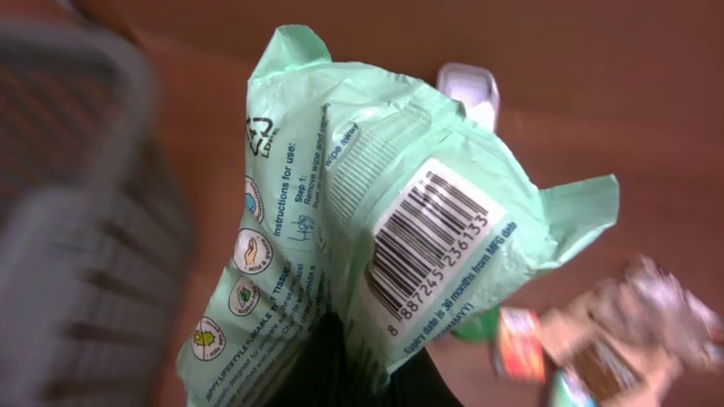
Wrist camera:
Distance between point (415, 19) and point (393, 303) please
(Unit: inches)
22.3 inches.

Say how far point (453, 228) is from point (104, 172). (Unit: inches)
11.0 inches.

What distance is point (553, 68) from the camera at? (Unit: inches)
23.2 inches.

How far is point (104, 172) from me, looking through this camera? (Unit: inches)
10.2 inches.

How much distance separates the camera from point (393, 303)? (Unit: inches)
2.7 inches.

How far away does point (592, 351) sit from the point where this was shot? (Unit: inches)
18.7 inches.

